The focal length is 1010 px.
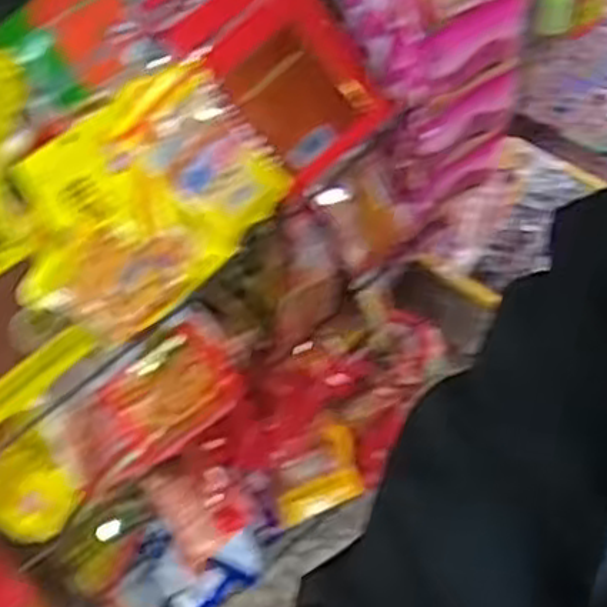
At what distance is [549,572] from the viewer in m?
0.44

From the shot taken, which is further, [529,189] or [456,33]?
[529,189]

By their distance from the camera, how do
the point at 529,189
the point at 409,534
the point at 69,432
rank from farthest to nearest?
the point at 529,189 > the point at 69,432 > the point at 409,534

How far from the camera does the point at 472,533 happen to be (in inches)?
17.43

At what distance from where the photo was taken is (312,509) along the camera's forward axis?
1.22m

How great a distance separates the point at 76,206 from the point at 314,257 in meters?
0.23

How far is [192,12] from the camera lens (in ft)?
2.64

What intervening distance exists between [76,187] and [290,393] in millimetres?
373

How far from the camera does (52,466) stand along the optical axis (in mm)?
909

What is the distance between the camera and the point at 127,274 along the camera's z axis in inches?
29.64

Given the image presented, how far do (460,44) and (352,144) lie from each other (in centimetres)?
12.2

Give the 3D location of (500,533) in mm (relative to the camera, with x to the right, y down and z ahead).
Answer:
(81, 95, 441)

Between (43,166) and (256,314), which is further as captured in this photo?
(256,314)

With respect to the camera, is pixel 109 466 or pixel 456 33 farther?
pixel 109 466

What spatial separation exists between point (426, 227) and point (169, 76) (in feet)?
1.15

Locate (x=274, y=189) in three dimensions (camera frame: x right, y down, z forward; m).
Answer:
(-0.023, -0.091, 0.801)

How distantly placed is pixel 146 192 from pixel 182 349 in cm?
18.2

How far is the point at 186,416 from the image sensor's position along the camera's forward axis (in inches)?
36.20

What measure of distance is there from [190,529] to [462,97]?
1.624 ft

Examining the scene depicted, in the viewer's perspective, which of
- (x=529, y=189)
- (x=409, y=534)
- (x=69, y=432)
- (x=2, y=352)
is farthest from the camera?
(x=529, y=189)

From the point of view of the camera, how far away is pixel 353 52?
0.85m

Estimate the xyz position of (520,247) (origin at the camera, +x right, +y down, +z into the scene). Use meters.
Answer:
(0.343, -0.091, 1.632)

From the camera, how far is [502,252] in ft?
5.33
